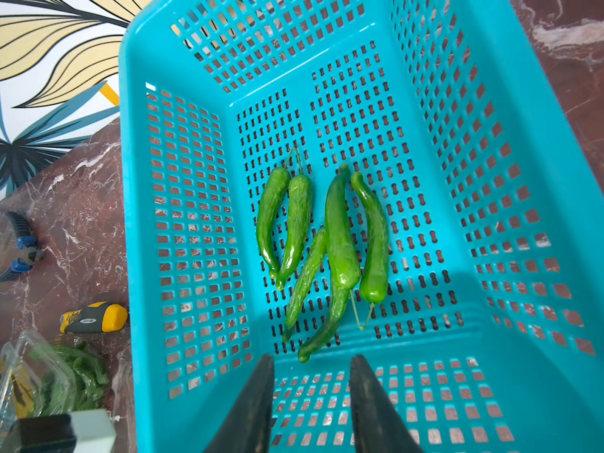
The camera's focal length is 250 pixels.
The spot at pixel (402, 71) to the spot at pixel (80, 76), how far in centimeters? 42.7 cm
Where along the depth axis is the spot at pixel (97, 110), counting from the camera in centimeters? 41.7 cm
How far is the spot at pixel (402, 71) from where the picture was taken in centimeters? 22.4 cm
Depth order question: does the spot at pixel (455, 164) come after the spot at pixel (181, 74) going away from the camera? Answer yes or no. no
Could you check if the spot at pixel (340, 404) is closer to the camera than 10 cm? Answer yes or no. no
